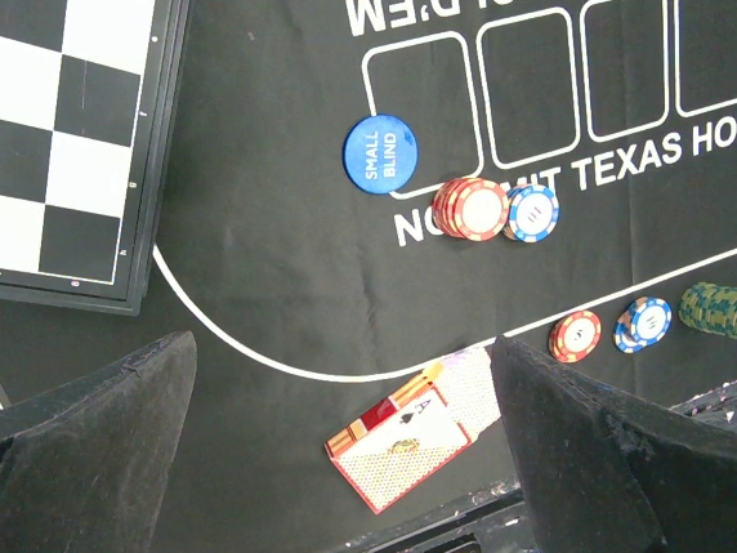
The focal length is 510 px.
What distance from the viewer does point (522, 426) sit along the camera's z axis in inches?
5.07

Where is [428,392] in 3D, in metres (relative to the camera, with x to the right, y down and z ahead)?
(0.042, 0.083, 0.359)

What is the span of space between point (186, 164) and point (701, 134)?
38.5 cm

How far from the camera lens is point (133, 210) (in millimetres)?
255

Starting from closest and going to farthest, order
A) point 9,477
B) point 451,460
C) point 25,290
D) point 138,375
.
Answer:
point 9,477, point 138,375, point 25,290, point 451,460

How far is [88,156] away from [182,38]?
0.074 meters

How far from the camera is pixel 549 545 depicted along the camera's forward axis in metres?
0.111

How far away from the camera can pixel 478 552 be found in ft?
1.450

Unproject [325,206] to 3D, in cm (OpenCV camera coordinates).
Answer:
(-2.8, -4.4, 32.4)

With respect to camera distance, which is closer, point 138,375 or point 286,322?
point 138,375

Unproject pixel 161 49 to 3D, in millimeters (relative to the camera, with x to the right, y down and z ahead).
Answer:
(-100, -110, 241)

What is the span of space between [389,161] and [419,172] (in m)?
0.024

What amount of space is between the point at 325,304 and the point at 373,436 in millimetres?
100

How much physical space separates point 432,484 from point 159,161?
0.316 meters

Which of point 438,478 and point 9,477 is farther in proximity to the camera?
point 438,478

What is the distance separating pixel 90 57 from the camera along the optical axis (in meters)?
0.233

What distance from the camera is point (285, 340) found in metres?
0.339

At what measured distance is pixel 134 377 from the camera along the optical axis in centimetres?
10.7

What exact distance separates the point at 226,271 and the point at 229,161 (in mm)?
67

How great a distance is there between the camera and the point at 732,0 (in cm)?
37.8

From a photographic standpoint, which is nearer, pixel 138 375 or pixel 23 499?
pixel 23 499

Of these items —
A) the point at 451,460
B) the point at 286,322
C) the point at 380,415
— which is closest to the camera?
the point at 286,322

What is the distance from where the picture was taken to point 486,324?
38.5 centimetres
